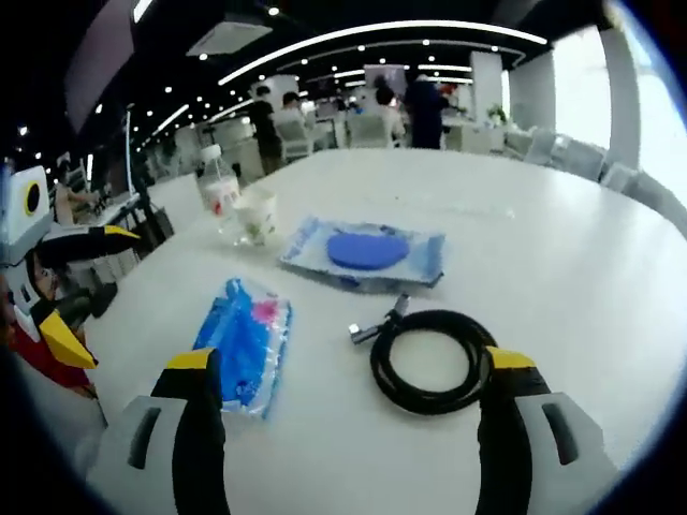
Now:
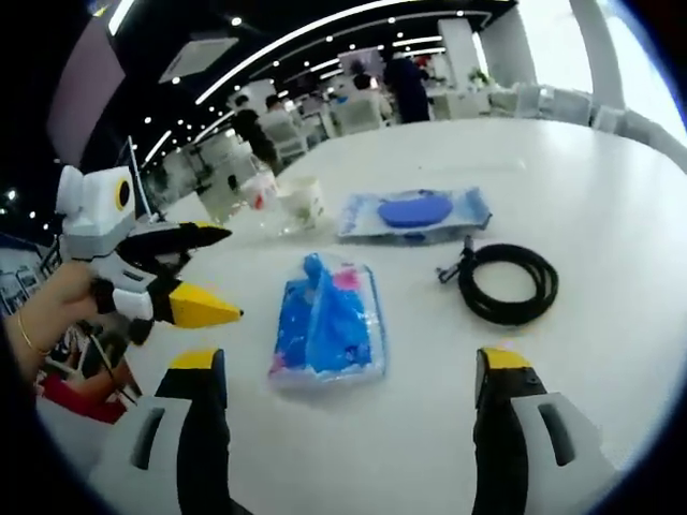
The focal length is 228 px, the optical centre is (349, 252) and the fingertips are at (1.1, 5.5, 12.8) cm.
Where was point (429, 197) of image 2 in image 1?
[387, 237]
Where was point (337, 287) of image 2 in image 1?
[253, 317]
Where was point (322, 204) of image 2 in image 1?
[274, 222]
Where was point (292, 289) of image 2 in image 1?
[218, 306]
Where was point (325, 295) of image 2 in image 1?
[236, 324]
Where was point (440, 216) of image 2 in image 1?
[388, 261]
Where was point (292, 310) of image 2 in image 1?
[209, 329]
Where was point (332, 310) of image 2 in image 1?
[238, 340]
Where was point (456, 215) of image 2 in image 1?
[409, 262]
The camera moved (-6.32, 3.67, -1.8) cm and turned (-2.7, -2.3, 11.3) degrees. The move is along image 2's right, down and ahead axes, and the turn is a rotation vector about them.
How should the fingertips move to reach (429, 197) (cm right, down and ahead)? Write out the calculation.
Match in image 1: (387, 237)
Lens distortion: too large to triangulate
Depth ≈ 32.9 cm
Right of the camera ≈ 12.4 cm
Down from the camera ≈ -8.4 cm
From the fingertips = (right, down, depth) - fingertips = (12.4, -8.4, 32.9) - (1.1, 5.5, 12.8) = (11.3, -13.9, 20.1) cm
Between the fingers? no
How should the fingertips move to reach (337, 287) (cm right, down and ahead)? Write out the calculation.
Match in image 1: (253, 317)
Lens distortion: too large to triangulate
Depth ≈ 24.2 cm
Right of the camera = (x - centre x) · depth / focal length = (337 - 349) · 24.2 / 228 = -1.3 cm
Down from the camera = (y - centre y) · depth / focal length = (287 - 252) · 24.2 / 228 = 3.7 cm
From the fingertips = (right, down, depth) - fingertips = (-1.3, 3.7, 24.2) - (1.1, 5.5, 12.8) = (-2.4, -1.8, 11.4) cm
Between the fingers? no
